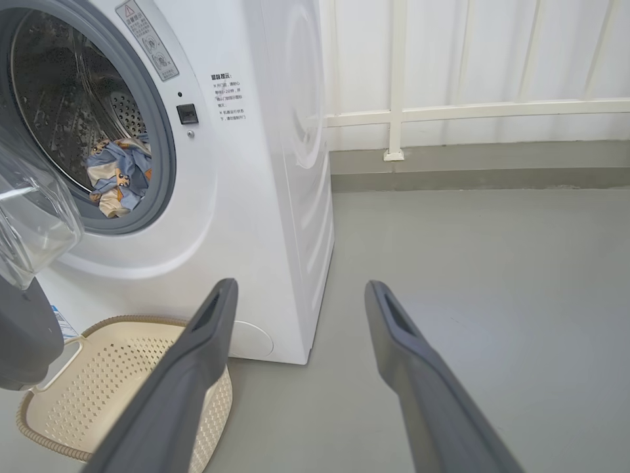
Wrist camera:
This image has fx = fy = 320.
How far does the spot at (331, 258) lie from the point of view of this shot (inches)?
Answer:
roughly 32.8 in
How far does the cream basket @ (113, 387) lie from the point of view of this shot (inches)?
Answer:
roughly 21.5 in
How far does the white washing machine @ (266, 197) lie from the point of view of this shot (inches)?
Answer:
roughly 14.7 in
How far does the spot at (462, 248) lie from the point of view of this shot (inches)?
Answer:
roughly 32.0 in
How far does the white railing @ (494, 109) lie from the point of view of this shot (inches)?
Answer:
roughly 40.6 in
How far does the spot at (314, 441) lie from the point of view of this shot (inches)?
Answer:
roughly 18.1 in
